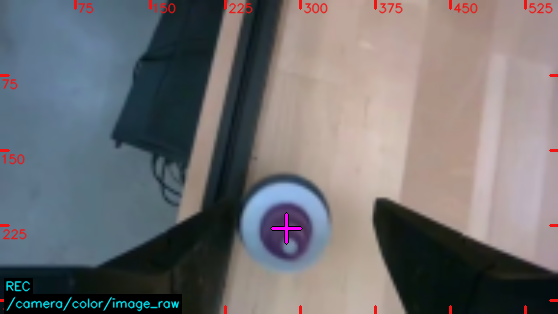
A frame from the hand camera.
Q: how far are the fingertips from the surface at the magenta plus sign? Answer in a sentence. The Euclidean distance from the gripper fingertips to the surface at the magenta plus sign is 32 mm.
